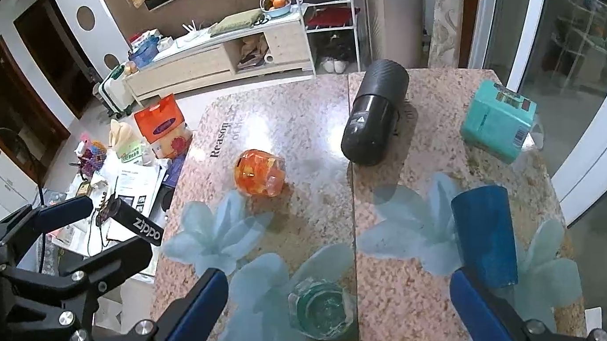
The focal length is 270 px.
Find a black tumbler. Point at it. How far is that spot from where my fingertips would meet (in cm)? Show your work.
Where the fingertips would meet: pixel (342, 267), depth ≈ 12.9 cm
Black tumbler: pixel (383, 89), depth ≈ 37.1 cm
Ahead = object depth - fingertip depth = 37.1 - 12.9 = 24.2 cm
Right of the fingertips ≈ 6.1 cm
Down from the fingertips ≈ -18.5 cm
Distance = √(ahead² + right² + down²) = √(24.2² + 6.1² + (-18.5)²) = 31.1 cm
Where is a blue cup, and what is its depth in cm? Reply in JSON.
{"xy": [481, 211], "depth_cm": 26.9}
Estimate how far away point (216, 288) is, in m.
0.096
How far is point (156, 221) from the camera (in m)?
0.730
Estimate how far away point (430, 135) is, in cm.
41.0
